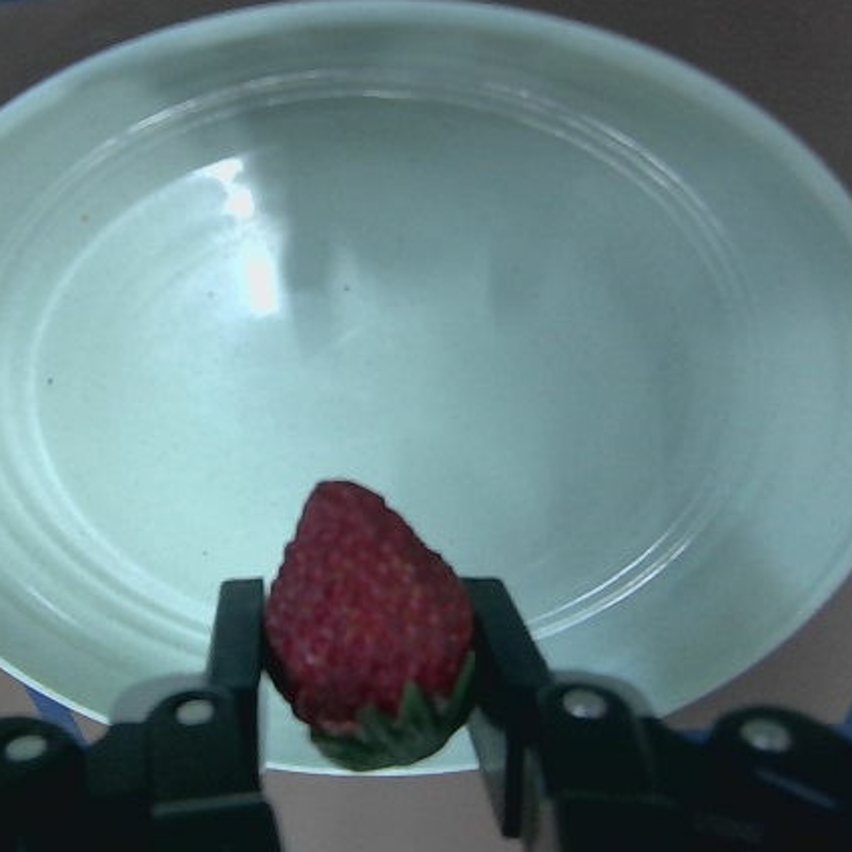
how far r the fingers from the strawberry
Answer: 3.2 cm
